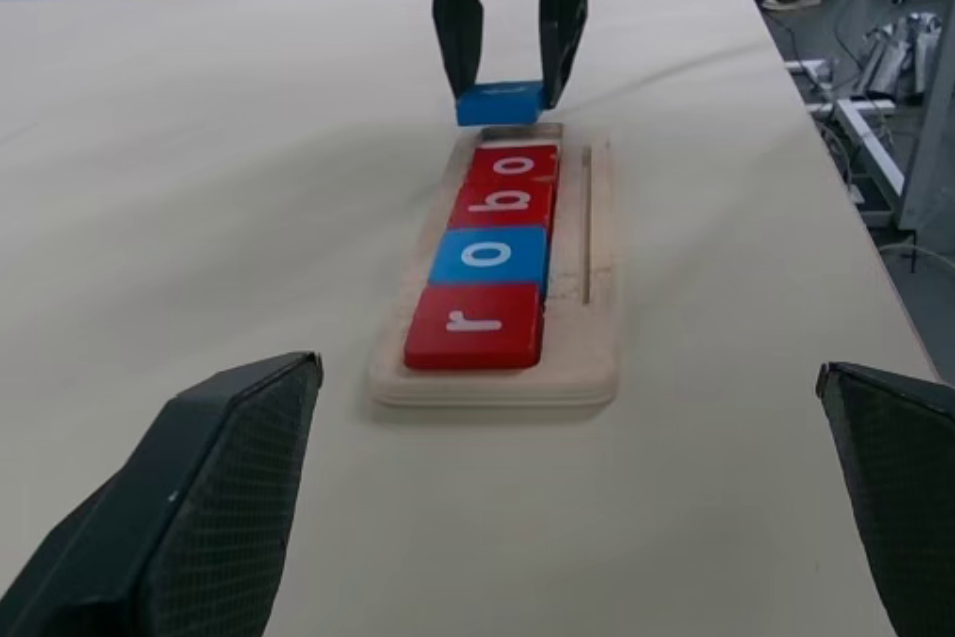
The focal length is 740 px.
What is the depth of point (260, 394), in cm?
8.1
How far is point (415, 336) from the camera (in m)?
0.184
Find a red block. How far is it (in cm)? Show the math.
Location: (468, 328)
Opposite edges: (410, 328), (540, 326)
Apparent span = sqrt((540 - 410)^2 + (328 - 326)^2) = 130 px
True span: about 3.2 cm
Depth = focal length * true span / apparent span = 740 * 3.2 / 130 = 18.2 cm
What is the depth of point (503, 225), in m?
0.227
